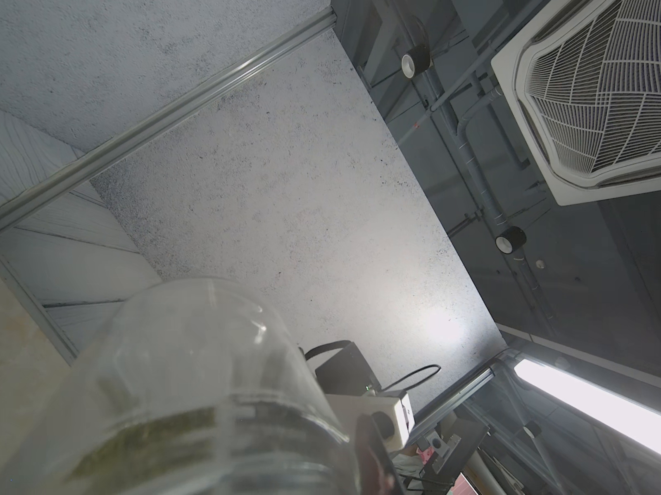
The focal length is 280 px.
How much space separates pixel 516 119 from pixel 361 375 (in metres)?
1.802

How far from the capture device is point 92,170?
2.152 ft

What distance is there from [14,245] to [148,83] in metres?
0.468

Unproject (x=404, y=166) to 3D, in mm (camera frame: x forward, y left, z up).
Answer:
(767, -204, 205)

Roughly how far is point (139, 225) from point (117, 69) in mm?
310

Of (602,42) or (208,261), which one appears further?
(602,42)

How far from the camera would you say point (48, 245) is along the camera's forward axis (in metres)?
0.656

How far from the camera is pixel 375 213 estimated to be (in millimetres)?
753

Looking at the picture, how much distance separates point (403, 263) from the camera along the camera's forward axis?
0.759 metres

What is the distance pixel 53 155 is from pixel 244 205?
1.282 ft

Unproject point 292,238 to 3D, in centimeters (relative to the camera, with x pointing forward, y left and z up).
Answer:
(72.7, 9.8, 1.9)

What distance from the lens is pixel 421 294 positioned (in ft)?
2.504

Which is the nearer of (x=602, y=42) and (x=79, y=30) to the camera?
(x=79, y=30)

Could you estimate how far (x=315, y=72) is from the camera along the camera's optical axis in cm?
74.3

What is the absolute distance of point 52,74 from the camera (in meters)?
0.472

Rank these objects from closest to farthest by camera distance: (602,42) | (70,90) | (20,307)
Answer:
(70,90)
(20,307)
(602,42)

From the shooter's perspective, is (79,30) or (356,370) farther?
(79,30)

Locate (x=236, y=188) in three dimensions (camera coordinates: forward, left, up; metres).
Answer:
(0.715, 0.237, 0.137)

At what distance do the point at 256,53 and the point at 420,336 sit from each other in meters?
0.802

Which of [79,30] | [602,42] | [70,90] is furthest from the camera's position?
[602,42]

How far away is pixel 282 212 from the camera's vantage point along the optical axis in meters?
0.726

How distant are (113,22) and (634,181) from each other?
69.71 inches

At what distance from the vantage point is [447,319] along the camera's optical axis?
2.527 ft
